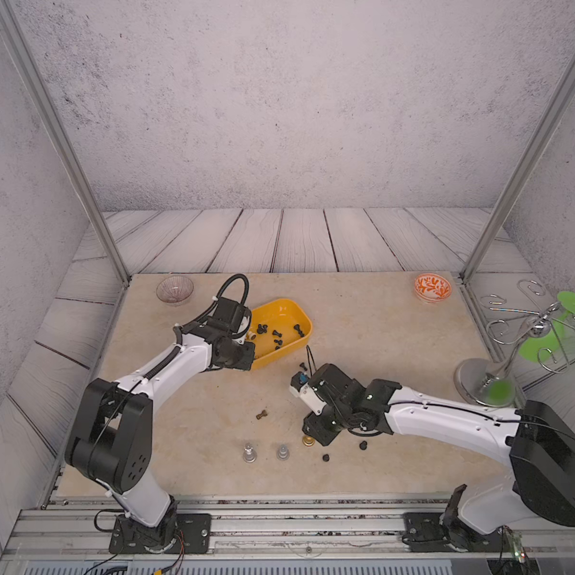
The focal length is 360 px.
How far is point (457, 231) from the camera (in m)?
1.152
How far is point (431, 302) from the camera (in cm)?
111.8
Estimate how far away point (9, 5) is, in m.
0.714
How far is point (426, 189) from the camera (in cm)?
103.2
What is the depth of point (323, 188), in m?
1.037
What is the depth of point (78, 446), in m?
0.471
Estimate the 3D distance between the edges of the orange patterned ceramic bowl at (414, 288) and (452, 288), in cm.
11.3
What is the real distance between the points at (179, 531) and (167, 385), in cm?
40.5
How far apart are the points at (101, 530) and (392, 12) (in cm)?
119.8
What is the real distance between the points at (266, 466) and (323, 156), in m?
0.794
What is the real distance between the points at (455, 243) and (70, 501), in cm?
128.3
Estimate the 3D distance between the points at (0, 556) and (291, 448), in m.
0.624
